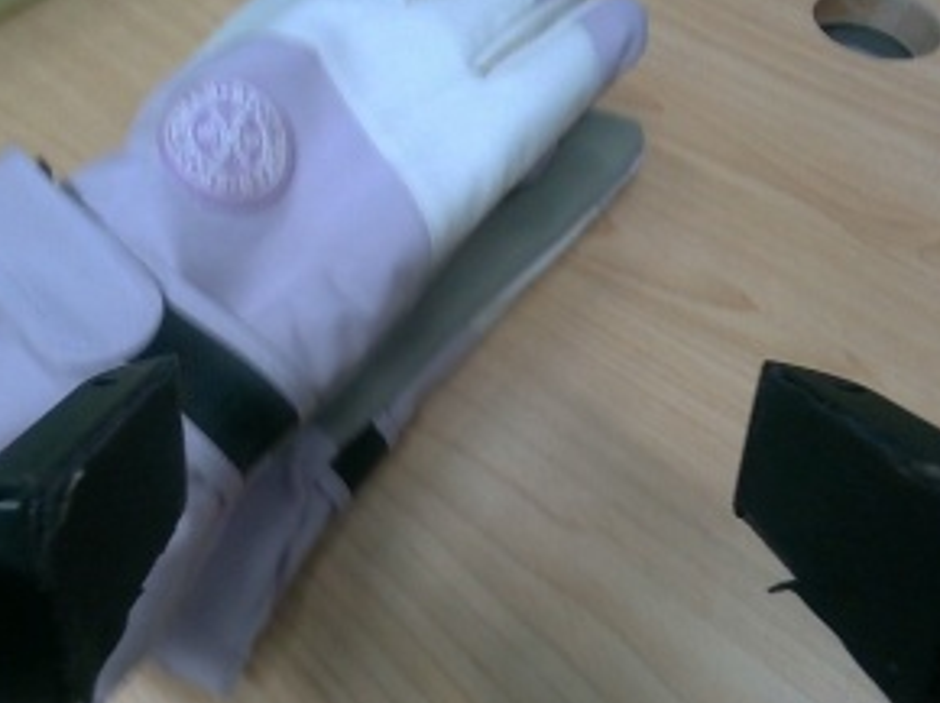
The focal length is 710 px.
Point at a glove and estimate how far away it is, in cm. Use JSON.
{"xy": [241, 244], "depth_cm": 15.0}
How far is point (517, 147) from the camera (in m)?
0.16
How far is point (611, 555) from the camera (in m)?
0.18
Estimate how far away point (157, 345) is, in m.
0.13
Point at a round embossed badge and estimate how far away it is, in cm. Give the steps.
Pixel: (228, 144)
Endpoints: (182, 96), (276, 190)
Apparent size = sqrt((276 - 182)^2 + (190 - 96)^2) = 133 px
Real size ≈ 2.9 cm
Depth = focal length * real size / apparent size = 710 * 2.9 / 133 = 15.5 cm
